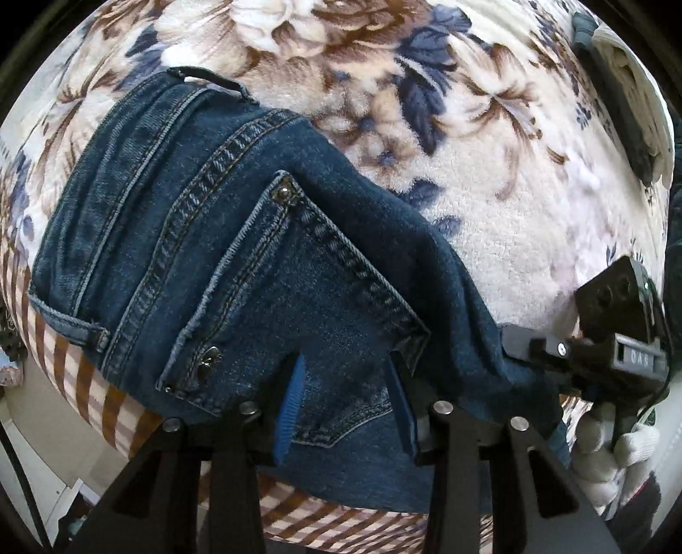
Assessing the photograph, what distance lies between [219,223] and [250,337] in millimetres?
50

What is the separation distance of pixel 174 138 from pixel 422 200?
0.126 m

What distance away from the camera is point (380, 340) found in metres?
0.127

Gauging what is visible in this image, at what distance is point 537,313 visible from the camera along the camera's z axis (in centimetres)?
17.2

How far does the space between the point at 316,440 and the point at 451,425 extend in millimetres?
100

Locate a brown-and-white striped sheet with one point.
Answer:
(84,383)

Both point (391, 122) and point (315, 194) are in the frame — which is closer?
point (315, 194)

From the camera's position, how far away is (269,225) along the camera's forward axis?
0.093 m

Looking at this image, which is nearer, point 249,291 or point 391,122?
point 249,291

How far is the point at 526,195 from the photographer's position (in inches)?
5.75

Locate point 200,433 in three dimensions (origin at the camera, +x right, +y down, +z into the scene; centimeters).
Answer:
(-4.6, 4.5, 6.4)

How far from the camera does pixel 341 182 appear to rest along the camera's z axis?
0.318ft

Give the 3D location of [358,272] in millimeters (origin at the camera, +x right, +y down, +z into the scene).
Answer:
(5, -7, 110)

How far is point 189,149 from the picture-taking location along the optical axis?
0.079 metres

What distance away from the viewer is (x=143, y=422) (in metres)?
0.123

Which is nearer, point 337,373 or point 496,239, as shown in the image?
point 337,373

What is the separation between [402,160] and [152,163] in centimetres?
12.3

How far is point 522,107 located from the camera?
0.132m
